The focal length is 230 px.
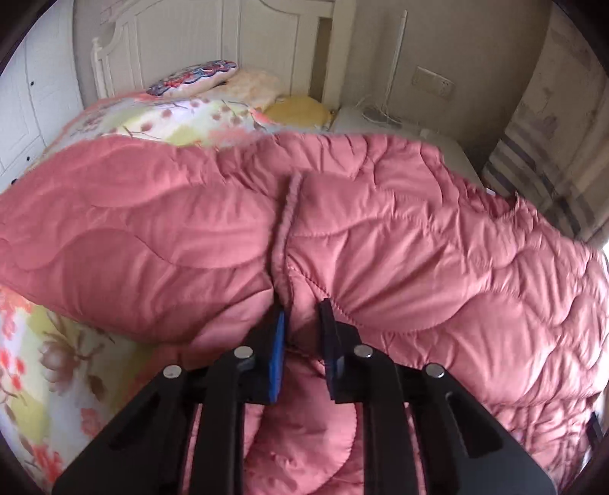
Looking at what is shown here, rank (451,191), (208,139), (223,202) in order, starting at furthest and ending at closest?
(208,139) → (451,191) → (223,202)

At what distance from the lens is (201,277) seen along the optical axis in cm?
11.2

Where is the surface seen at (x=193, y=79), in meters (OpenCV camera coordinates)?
(-0.392, -0.606, 0.600)

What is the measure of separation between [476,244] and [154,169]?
272 mm

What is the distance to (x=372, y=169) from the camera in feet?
0.67

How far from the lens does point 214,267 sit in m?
0.12

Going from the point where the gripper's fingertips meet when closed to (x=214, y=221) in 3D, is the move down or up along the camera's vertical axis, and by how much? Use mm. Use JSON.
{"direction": "up", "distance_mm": 51}

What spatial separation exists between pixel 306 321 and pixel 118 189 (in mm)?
162

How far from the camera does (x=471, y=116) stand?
2.360 ft

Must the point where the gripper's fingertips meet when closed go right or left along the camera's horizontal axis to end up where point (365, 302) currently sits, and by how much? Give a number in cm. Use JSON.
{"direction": "right", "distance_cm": 3.6}

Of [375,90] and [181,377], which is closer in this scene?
[181,377]

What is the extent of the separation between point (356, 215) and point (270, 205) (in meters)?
0.06

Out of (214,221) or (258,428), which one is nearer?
(258,428)

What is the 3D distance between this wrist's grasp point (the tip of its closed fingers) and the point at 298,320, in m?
0.02

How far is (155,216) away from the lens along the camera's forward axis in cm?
12.4

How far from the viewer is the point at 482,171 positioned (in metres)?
0.65

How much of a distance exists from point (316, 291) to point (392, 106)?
3.367 feet

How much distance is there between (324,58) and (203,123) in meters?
0.78

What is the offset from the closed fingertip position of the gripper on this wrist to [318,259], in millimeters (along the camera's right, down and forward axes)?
(8, -29, 0)

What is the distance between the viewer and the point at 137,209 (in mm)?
128

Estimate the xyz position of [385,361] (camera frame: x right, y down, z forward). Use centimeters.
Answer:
(2.8, 3.8, 7.1)

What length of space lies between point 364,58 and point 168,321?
1055 mm

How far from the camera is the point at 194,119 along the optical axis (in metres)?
0.27

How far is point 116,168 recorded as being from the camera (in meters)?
0.14

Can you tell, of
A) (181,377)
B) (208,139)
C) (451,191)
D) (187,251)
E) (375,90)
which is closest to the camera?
(181,377)

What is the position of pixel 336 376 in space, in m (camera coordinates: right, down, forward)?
(0.011, 0.043, 0.072)
